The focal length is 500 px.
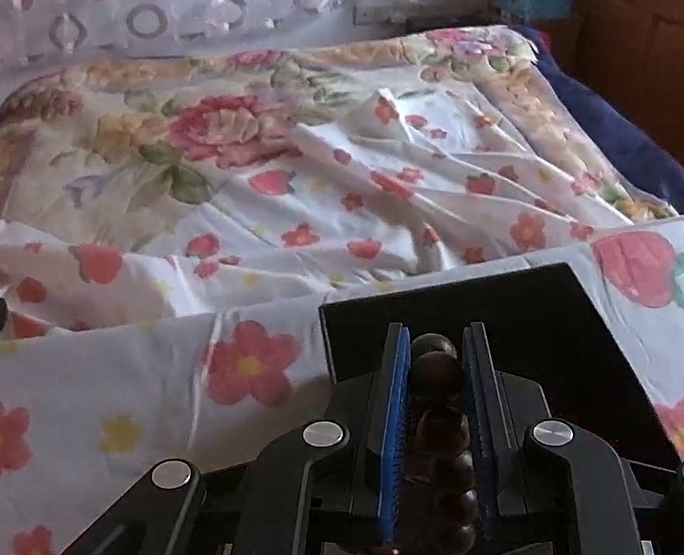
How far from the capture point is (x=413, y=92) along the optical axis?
1.00 metres

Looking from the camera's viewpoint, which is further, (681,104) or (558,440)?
(681,104)

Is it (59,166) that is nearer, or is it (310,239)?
(310,239)

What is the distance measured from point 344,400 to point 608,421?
0.17 m

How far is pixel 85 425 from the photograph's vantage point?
0.782 ft

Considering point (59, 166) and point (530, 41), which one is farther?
point (530, 41)

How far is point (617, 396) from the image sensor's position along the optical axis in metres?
0.20

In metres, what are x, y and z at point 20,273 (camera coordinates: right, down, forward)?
(-0.432, 0.009, 0.559)

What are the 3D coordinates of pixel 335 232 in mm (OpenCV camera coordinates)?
(-10, -64, 714)

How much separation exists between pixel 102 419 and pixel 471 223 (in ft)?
1.83

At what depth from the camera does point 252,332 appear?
0.28 m

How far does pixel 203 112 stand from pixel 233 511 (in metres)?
0.99

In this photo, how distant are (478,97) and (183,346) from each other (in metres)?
0.91

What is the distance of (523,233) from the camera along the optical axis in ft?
2.08

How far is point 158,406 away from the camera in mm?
248

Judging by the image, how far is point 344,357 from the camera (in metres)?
0.23

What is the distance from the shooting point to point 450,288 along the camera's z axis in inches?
8.90
